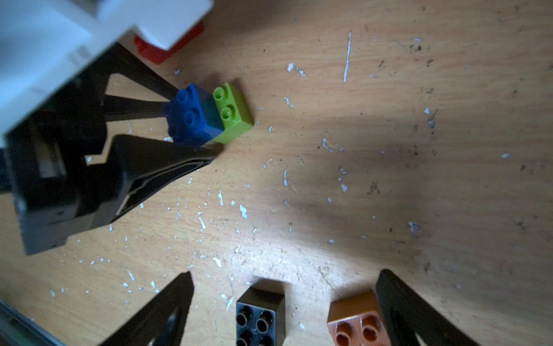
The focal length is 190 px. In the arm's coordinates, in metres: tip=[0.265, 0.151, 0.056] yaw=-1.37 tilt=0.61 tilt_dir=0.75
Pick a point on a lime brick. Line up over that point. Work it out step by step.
Lime brick: pixel (234, 113)
Where the gripper would land: (304, 248)
Offset right in the image ≈ -0.047 m
Offset up in the image ≈ 0.093 m
Image right, in the arm's axes = (cos(yaw), sin(yaw)) = (cos(-1.37), sin(-1.37)) = (0.199, -0.980)
Image up, in the arm's axes = (-sin(yaw), cos(yaw)) = (0.980, 0.199)
Move = offset right · image right + offset up · image up = -0.047 · (0.199, -0.980) + 0.093 · (0.980, 0.199) = (0.082, 0.065) m
Goal = tip + move = (0.265, 0.151) + (0.082, 0.065) = (0.347, 0.216) m
Distance to move = √(0.082² + 0.065²) = 0.105 m
Lined up to begin with (within 0.02 m)? 0.105 ≥ 0.02, so no
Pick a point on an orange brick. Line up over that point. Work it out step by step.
Orange brick: pixel (356, 321)
Where the gripper would land: (304, 248)
Offset right in the image ≈ 0.035 m
Offset up in the image ≈ -0.030 m
Image right, in the arm's axes = (cos(yaw), sin(yaw)) = (cos(-1.37), sin(-1.37)) = (0.199, -0.980)
Image up, in the arm's axes = (-sin(yaw), cos(yaw)) = (0.980, 0.199)
Move = offset right · image right + offset up · image up = 0.035 · (0.199, -0.980) + (-0.030) · (0.980, 0.199) = (-0.022, -0.040) m
Goal = tip + move = (0.265, 0.151) + (-0.022, -0.040) = (0.243, 0.111) m
Distance to move = √((-0.022)² + (-0.040)²) = 0.046 m
Lined up to begin with (within 0.02 m)? 0.046 ≥ 0.02, so no
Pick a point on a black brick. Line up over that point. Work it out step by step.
Black brick: pixel (259, 315)
Where the gripper would land: (304, 248)
Offset right in the image ≈ -0.028 m
Offset up in the image ≈ -0.040 m
Image right, in the arm's axes = (cos(yaw), sin(yaw)) = (cos(-1.37), sin(-1.37)) = (0.199, -0.980)
Image up, in the arm's axes = (-sin(yaw), cos(yaw)) = (0.980, 0.199)
Move = offset right · image right + offset up · image up = -0.028 · (0.199, -0.980) + (-0.040) · (0.980, 0.199) = (-0.045, 0.019) m
Goal = tip + move = (0.265, 0.151) + (-0.045, 0.019) = (0.220, 0.170) m
Distance to move = √((-0.045)² + 0.019²) = 0.049 m
Lined up to begin with (within 0.02 m)? 0.049 ≥ 0.02, so no
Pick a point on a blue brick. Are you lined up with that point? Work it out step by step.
Blue brick: pixel (191, 116)
Where the gripper would land: (304, 248)
Offset right in the image ≈ -0.071 m
Offset up in the image ≈ 0.088 m
Image right, in the arm's axes = (cos(yaw), sin(yaw)) = (cos(-1.37), sin(-1.37)) = (0.199, -0.980)
Image up, in the arm's axes = (-sin(yaw), cos(yaw)) = (0.980, 0.199)
Move = offset right · image right + offset up · image up = -0.071 · (0.199, -0.980) + 0.088 · (0.980, 0.199) = (0.072, 0.087) m
Goal = tip + move = (0.265, 0.151) + (0.072, 0.087) = (0.337, 0.238) m
Distance to move = √(0.072² + 0.087²) = 0.113 m
Lined up (within 0.02 m)? 0.113 ≥ 0.02, so no
